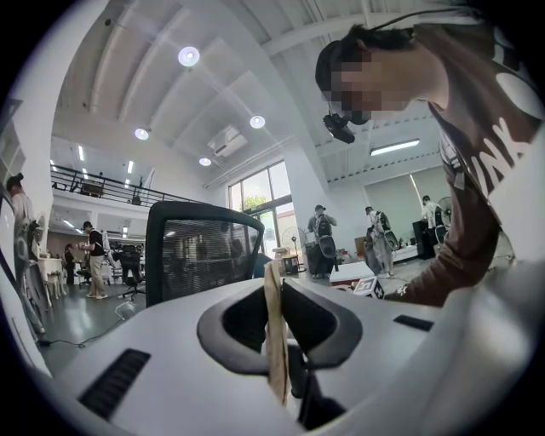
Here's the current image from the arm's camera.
* **viewer distance to the spot at pixel (220, 231):** 1.2 ft
* **the spot at pixel (341, 169) camera distance:** 10.6 ft
* **point-to-point distance the spot at pixel (220, 231)–the spot at pixel (341, 169):** 12.4 ft
